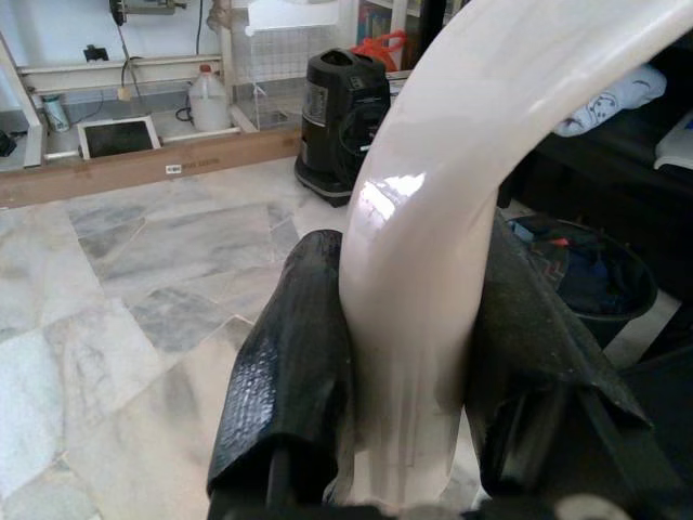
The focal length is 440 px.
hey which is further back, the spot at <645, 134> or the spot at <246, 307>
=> The spot at <246, 307>.
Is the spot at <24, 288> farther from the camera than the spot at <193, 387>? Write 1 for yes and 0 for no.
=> 1
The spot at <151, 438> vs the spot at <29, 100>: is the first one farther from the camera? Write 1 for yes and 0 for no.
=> 0
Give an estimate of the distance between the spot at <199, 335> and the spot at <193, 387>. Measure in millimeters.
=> Around 133 millimetres.
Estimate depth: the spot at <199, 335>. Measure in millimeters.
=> Around 956 millimetres.
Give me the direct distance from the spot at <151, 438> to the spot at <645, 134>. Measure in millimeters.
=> Around 1048 millimetres.
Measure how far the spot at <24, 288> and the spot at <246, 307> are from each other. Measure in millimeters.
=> Around 535 millimetres.
